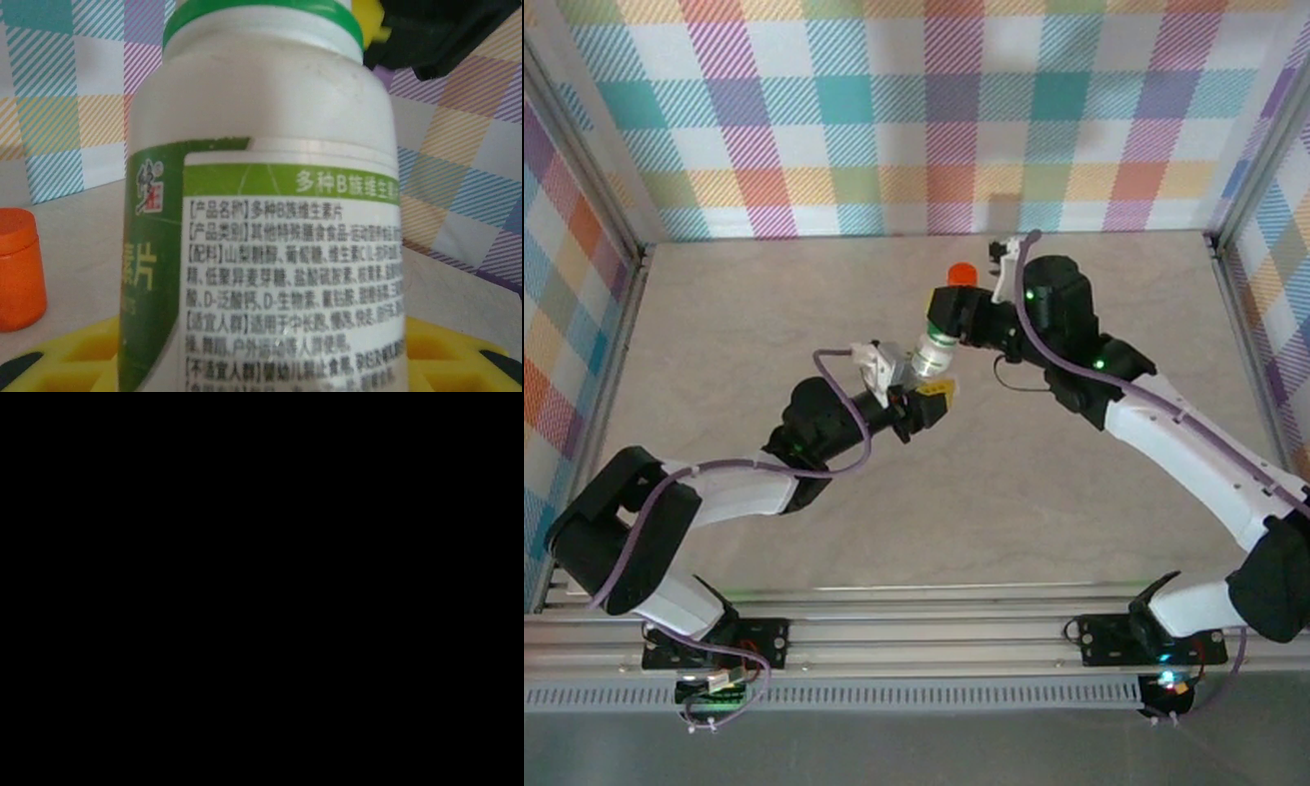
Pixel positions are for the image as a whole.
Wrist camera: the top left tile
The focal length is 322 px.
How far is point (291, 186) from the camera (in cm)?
4.8
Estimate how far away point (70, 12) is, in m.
0.46
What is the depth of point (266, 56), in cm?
5.1
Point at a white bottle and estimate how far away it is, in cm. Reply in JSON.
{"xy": [261, 163], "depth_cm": 4.8}
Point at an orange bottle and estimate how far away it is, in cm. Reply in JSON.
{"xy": [16, 270], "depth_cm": 28.1}
